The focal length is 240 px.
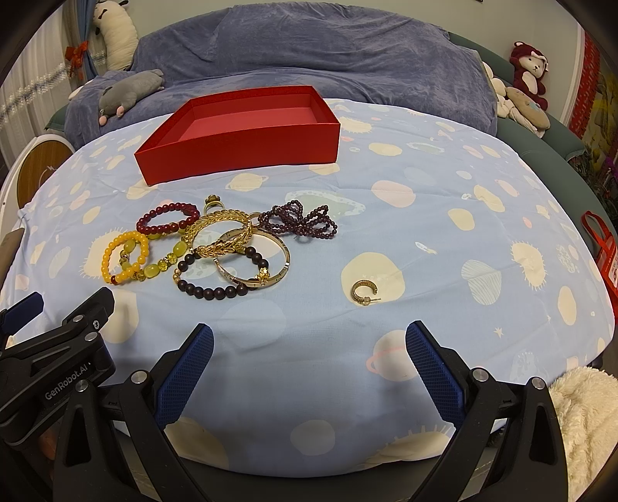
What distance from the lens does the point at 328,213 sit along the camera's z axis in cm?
20.8

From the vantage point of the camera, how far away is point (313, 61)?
91.1cm

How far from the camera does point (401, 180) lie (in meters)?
0.248

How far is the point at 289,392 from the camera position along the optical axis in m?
0.120

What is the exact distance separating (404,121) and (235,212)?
0.394m

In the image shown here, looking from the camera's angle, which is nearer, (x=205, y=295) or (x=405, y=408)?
(x=405, y=408)

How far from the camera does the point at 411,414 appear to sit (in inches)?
4.30

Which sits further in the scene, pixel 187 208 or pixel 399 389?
pixel 187 208

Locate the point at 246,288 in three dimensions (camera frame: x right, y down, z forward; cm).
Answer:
(-4.3, 1.9, 15.8)

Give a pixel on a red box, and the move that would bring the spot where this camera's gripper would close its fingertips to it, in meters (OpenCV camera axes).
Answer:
[247, 145], offset (-0.068, -0.159, 0.099)

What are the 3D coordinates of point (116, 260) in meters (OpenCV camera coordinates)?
(-0.182, 0.000, 0.171)

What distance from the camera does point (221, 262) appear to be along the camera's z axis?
0.174 meters

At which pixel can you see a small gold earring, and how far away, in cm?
[363,293], 16.0 cm

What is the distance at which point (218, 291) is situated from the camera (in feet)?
0.505

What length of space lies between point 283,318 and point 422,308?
9.6 cm

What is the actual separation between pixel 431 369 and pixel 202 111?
51.0 cm

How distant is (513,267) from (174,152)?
14.88 inches

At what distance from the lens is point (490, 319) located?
145mm

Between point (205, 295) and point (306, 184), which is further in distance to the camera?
point (306, 184)
